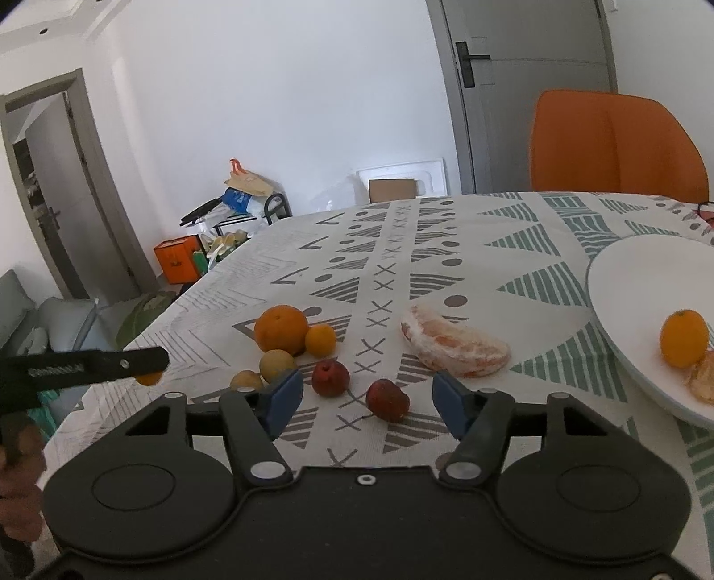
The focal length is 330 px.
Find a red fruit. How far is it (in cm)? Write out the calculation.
Pixel: (387, 399)
Edge pixels: (368, 388), (406, 415)
Apparent size = √((406 − 368)² + (415 − 388)²) = 47 px
Real size ≈ 2.7 cm
Distance = focal length × real size ÷ apparent size = 330 × 2.7 ÷ 47 = 19.0 cm
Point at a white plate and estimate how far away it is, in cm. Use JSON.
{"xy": [634, 286], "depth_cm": 19.8}
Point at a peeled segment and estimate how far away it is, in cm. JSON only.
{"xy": [453, 342], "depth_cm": 20.4}
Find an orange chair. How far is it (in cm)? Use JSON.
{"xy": [618, 143], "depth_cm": 53.2}
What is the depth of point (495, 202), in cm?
42.5
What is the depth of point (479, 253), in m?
0.313
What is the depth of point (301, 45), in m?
1.346
